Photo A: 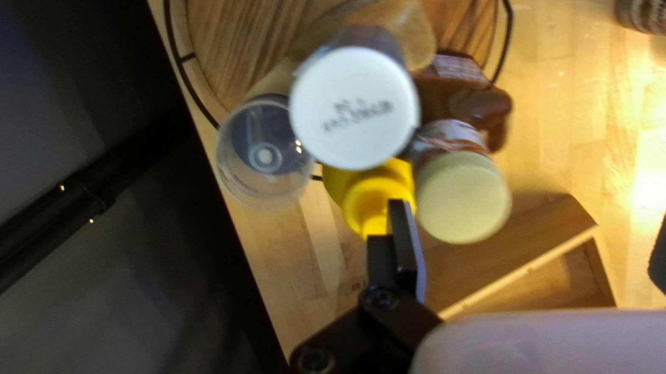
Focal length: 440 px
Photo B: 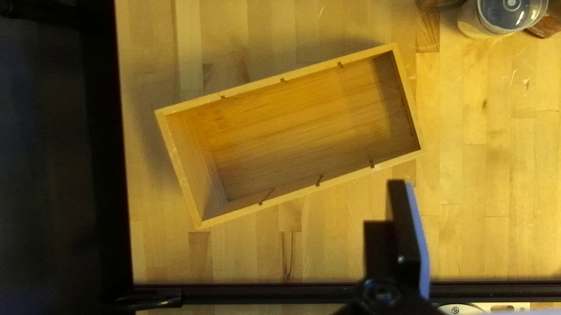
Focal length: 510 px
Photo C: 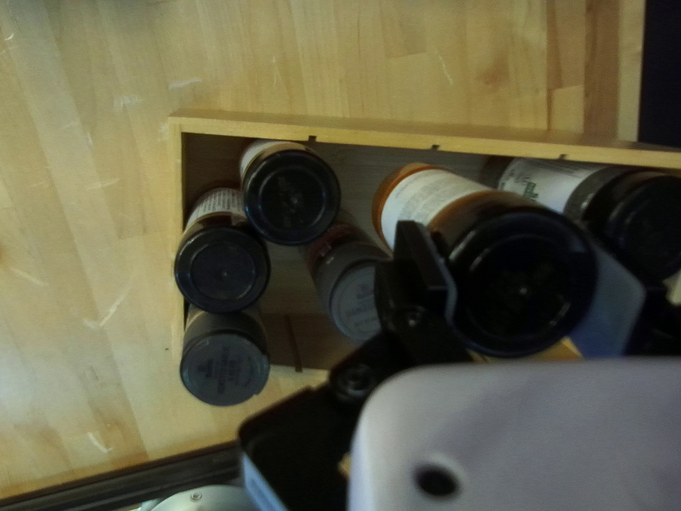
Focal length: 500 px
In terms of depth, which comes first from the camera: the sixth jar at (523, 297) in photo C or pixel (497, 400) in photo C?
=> It looks like pixel (497, 400) in photo C is nearer.
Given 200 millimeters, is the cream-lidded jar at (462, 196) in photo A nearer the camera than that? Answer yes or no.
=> Yes.
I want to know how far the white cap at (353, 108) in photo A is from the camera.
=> I'd estimate 142 millimeters.
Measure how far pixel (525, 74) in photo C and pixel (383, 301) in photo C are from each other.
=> Best guess: 272 millimeters.
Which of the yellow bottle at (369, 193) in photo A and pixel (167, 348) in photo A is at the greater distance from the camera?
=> It's pixel (167, 348) in photo A.
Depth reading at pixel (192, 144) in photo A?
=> Pixel (192, 144) in photo A sits about 696 millimeters away.
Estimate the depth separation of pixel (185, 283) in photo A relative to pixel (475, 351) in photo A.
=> I'd say 552 millimeters.
